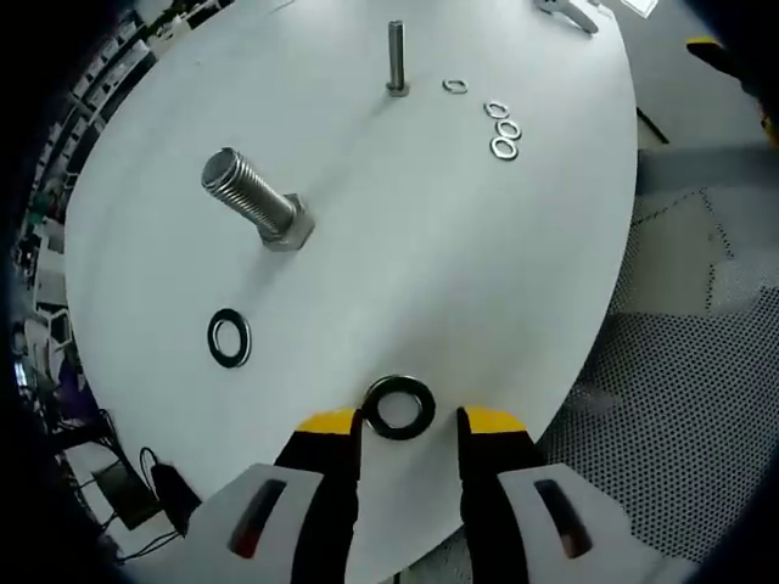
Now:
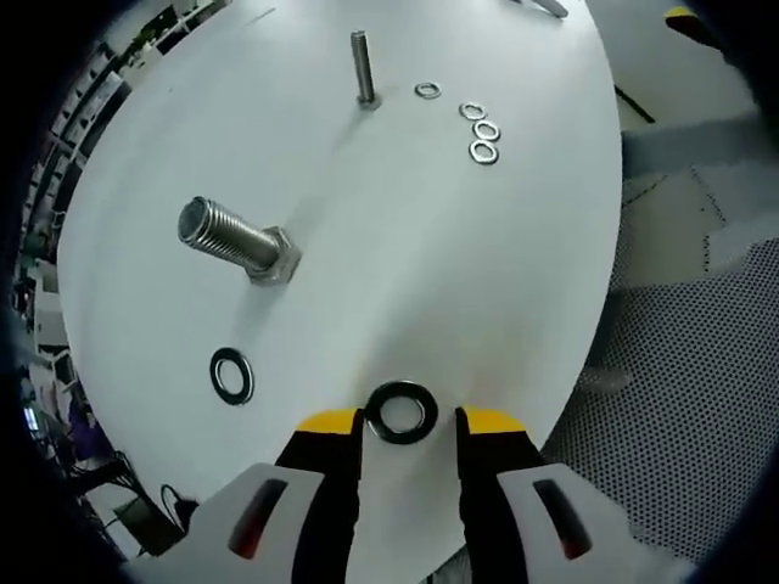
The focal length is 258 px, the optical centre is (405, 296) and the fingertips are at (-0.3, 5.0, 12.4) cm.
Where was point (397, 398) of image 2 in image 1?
[395, 393]
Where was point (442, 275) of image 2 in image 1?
[453, 263]
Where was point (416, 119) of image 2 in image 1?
[442, 111]
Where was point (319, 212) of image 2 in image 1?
[338, 185]
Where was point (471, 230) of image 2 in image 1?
[485, 221]
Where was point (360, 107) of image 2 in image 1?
[389, 93]
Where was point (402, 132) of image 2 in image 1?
[427, 120]
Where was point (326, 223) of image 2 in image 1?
[344, 196]
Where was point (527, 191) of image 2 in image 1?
[542, 191]
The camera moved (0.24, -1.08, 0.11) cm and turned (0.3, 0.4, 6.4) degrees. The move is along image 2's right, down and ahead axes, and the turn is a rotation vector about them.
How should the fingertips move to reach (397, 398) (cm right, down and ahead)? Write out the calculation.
Match in image 1: (395, 393)
Lens distortion: too large to triangulate
Depth by eye ≈ 12.4 cm
Right of the camera ≈ -0.4 cm
Down from the camera ≈ 5.2 cm
From the fingertips = (right, down, depth) − fingertips = (-0.4, 5.2, 12.4) − (-0.3, 5.0, 12.4) = (-0.1, 0.2, 0.0) cm
If I closed now, would that point be between the fingertips? yes
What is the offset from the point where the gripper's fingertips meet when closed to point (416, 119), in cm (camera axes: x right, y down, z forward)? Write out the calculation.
Match in image 1: (442, 111)
Lens distortion: too large to triangulate
Depth by eye ≈ 13.9 cm
Right of the camera ≈ 0.8 cm
Down from the camera ≈ -11.5 cm
From the fingertips = (right, down, depth) − fingertips = (0.8, -11.5, 13.9) − (-0.3, 5.0, 12.4) = (1.1, -16.5, 1.5) cm
If I closed now, would that point be between the fingertips? no
